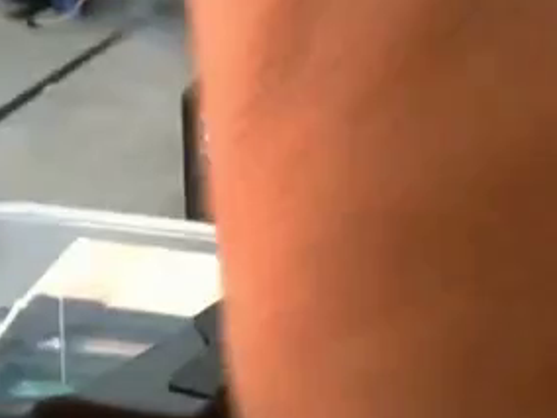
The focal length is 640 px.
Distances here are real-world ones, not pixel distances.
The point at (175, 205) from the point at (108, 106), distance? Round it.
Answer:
0.9m
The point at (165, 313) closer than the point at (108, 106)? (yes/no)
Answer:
Yes
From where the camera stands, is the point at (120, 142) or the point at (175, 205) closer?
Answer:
The point at (175, 205)
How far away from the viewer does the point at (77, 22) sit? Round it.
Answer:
4.0m
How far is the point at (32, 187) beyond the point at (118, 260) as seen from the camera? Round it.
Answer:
1.8m
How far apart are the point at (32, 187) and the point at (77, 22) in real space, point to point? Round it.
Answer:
1.9m
